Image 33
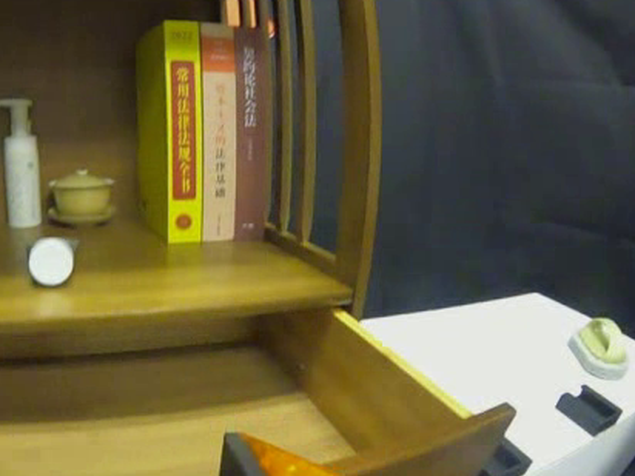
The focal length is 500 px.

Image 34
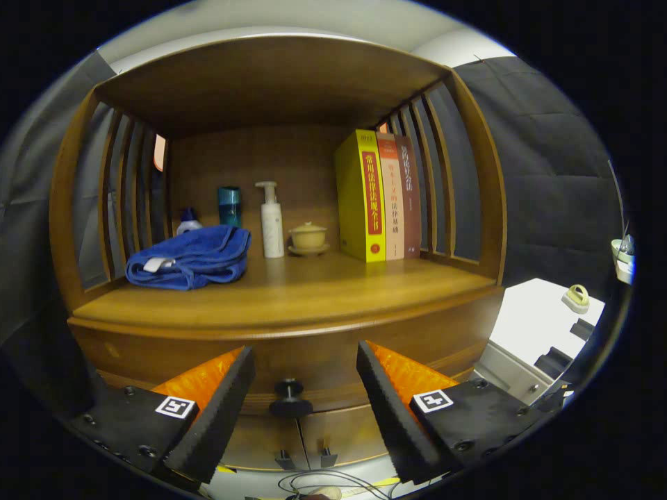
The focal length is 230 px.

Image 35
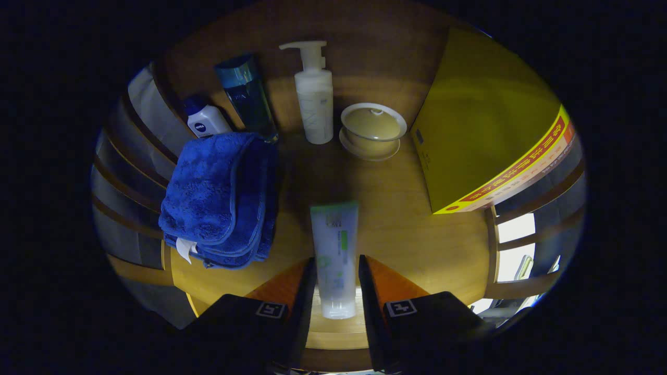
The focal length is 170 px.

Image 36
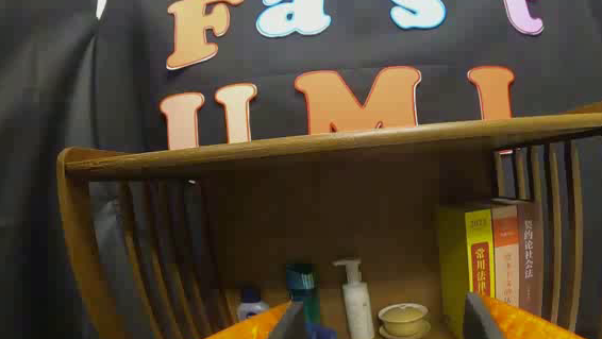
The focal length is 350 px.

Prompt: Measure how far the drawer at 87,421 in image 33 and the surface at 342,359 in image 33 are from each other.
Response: That's roughly 9.3 in.

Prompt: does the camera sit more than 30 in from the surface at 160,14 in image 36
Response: Yep

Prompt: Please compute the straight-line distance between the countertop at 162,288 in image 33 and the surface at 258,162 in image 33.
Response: I get 9.7 in.

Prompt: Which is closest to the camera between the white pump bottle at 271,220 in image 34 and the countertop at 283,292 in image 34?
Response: It looks like the countertop is nearer.

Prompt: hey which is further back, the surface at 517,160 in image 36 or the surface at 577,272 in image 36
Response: The farther one is the surface at 517,160 in image 36.

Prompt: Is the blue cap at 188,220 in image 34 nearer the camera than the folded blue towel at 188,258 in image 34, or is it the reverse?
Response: Looks like the folded blue towel.

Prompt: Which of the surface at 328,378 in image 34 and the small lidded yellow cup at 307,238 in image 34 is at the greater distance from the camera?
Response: The small lidded yellow cup at 307,238 in image 34, I'd say.

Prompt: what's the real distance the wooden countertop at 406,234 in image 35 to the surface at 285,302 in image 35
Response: Roughly 7.2 in in a straight line.

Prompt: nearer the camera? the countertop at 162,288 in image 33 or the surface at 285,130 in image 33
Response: The countertop at 162,288 in image 33 sits closer.

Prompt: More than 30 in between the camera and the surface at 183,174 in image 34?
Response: Nope

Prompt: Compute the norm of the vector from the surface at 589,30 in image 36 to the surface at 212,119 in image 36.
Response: About 64.3 in.

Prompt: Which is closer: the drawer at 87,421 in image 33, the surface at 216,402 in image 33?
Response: The drawer at 87,421 in image 33 is closest.

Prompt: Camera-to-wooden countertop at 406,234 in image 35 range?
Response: About 8.3 in from the camera.

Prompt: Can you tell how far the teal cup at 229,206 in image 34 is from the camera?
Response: Roughly 18.2 in from the viewpoint.

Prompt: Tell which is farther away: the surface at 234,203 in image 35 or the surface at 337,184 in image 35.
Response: It would be the surface at 337,184 in image 35.

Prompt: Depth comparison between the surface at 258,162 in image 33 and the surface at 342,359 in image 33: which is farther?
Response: Farther: the surface at 258,162 in image 33

